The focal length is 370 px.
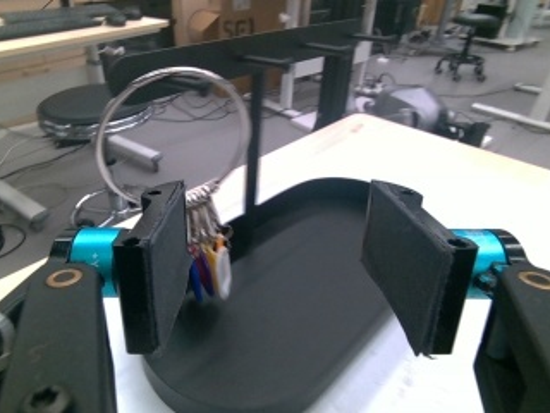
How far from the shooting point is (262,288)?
320 millimetres

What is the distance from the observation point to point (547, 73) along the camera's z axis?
11.025ft

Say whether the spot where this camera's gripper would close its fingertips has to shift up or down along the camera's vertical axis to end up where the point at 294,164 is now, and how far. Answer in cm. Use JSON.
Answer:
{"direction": "up", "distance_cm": 6.7}

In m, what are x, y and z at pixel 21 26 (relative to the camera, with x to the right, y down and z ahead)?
(-0.829, -0.589, 1.137)

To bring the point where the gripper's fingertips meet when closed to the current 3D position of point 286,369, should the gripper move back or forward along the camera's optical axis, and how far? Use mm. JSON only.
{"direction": "forward", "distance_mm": 147}

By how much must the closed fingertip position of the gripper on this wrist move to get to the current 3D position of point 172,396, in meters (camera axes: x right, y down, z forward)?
(-0.061, 0.106, 0.102)

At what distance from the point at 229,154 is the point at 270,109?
0.61 meters

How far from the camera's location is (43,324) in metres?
0.06

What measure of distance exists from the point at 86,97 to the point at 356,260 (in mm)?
964

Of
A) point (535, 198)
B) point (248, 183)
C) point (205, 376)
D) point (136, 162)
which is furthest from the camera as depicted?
point (136, 162)

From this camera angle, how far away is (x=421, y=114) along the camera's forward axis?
73.16 inches

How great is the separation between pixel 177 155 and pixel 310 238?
1.56 m

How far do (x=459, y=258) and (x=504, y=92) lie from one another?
3373 millimetres

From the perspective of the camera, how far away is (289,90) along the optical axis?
2215 mm

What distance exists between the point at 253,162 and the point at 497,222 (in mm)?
286

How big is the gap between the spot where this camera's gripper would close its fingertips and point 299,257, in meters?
0.25

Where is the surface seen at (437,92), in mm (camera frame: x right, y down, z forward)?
(1182, -839, 2822)

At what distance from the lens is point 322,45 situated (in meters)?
0.27

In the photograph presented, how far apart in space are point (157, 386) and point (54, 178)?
1678 millimetres

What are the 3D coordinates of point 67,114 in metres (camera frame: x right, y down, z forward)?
(-0.532, -0.237, 0.910)

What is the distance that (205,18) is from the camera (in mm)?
2309

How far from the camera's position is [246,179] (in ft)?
1.05

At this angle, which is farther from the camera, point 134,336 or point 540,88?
point 540,88

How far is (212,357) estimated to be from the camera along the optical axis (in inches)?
10.29

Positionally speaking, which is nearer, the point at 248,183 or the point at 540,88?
the point at 248,183

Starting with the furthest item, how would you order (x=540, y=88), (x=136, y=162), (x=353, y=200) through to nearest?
(x=540, y=88) → (x=136, y=162) → (x=353, y=200)

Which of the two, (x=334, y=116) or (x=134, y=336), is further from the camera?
(x=334, y=116)
